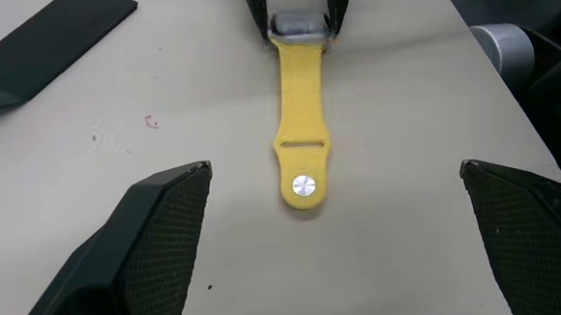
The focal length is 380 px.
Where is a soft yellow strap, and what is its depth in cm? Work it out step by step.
Position in the image: (302, 143)
Endpoints: (279, 124), (324, 124)
Span in pixels = 324 − 279 = 45 px
Physical span ≈ 2.3 cm
Depth = focal length × physical span ÷ span in pixels = 380 × 2.3 ÷ 45 = 19.4 cm
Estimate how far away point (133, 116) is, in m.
0.211
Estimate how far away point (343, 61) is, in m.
0.228
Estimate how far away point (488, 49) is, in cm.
34.9
